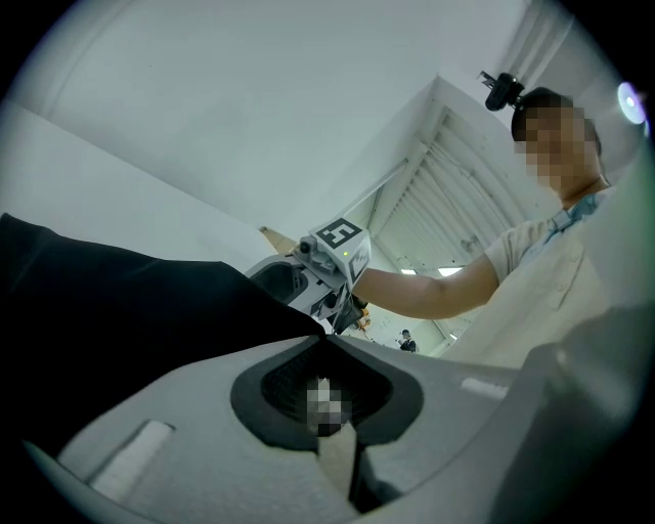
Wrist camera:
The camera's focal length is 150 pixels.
How far is the surface at (263, 279) from where the picture was taken in cm? Answer in JSON.
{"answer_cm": 20.6}
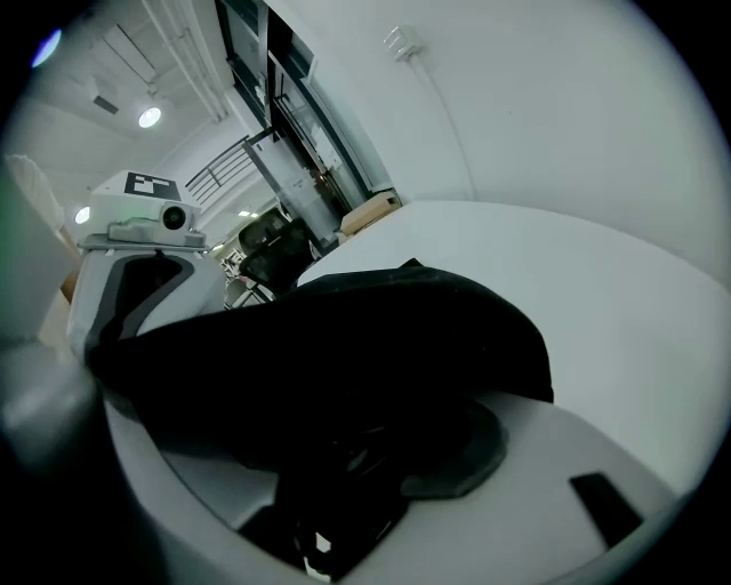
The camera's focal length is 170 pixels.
How far is the surface at (321, 129) from where the picture was taken in cm? Answer in JSON.
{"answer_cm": 135.9}
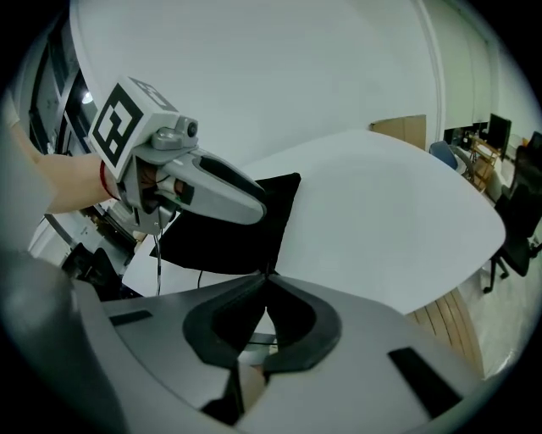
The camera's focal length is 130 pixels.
How far is the surface at (373, 205) from where the picture was taken in cm? Answer in JSON.
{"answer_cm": 16.2}
